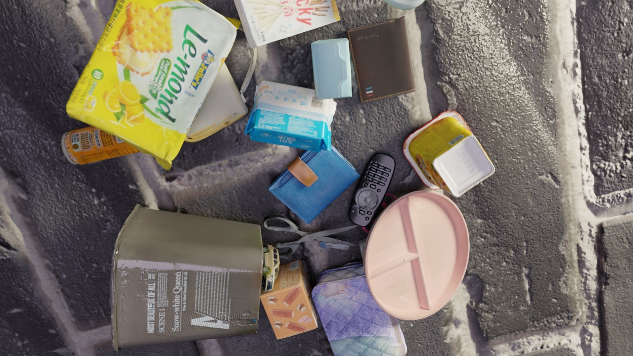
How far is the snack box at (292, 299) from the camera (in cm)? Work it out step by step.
Opposite edges: (281, 264), (300, 333)
True span parallel to the image plane ≈ 13.0 cm
Span in pixels = sqrt((300 - 281)^2 + (333 - 264)^2) = 72 px
Focal length ≈ 450 px
Distance = focal length * true span / span in pixels = 450 * 13.0 / 72 = 81.2 cm
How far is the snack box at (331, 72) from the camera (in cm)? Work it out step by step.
Opposite edges: (330, 39), (335, 98)
True span parallel to the image plane ≈ 8.8 cm
Span in pixels = sqrt((335 - 330)^2 + (98 - 39)^2) = 59 px
Distance = focal length * true span / span in pixels = 450 * 8.8 / 59 = 67.1 cm
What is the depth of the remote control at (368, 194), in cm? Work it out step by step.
Opposite edges: (386, 153), (357, 225)
True span parallel to the image plane ≈ 13.6 cm
Span in pixels = sqrt((386 - 357)^2 + (225 - 153)^2) = 78 px
Distance = focal length * true span / span in pixels = 450 * 13.6 / 78 = 78.5 cm
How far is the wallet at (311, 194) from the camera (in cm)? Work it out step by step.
Opposite edges: (287, 207), (341, 154)
True span parallel to the image plane ≈ 13.2 cm
Span in pixels = sqrt((341 - 287)^2 + (207 - 154)^2) = 76 px
Distance = focal length * true span / span in pixels = 450 * 13.2 / 76 = 78.2 cm
